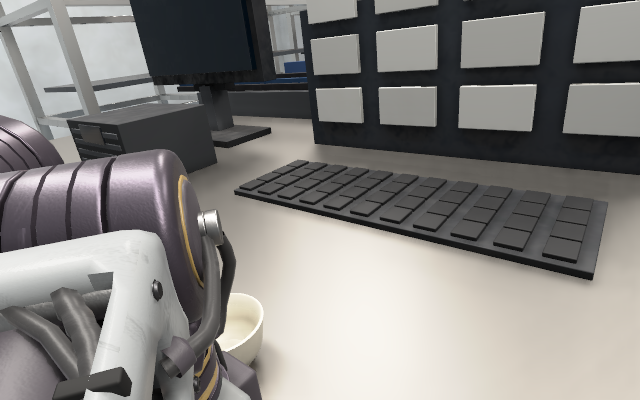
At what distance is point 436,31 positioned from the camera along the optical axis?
2.878 ft

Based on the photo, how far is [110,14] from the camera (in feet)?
16.860

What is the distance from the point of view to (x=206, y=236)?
0.152 metres

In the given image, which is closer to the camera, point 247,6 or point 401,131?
point 401,131

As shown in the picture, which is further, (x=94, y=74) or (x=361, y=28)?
(x=94, y=74)

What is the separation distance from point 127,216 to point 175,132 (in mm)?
997

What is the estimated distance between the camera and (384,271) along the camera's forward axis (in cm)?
54.2

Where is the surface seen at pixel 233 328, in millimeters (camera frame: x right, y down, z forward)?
(-102, 152, 443)

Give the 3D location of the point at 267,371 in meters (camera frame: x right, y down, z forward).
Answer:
(-0.056, 0.182, 0.398)

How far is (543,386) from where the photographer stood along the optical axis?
348mm

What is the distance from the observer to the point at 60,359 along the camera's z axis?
0.077 m

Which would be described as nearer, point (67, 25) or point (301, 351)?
point (301, 351)

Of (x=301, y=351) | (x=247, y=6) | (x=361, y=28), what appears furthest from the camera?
(x=247, y=6)

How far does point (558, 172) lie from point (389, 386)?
674 millimetres

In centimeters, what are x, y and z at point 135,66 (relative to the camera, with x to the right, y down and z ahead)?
(-271.0, -196.1, 550.9)

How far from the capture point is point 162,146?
1.016m

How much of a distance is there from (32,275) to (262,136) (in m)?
1.384

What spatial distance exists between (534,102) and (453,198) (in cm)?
32.1

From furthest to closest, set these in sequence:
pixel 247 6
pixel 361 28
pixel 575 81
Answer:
pixel 247 6, pixel 361 28, pixel 575 81

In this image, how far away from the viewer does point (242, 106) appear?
1902 mm

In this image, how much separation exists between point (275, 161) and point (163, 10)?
78.3cm

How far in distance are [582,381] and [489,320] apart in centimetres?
10.1

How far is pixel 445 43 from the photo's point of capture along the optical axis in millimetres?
883
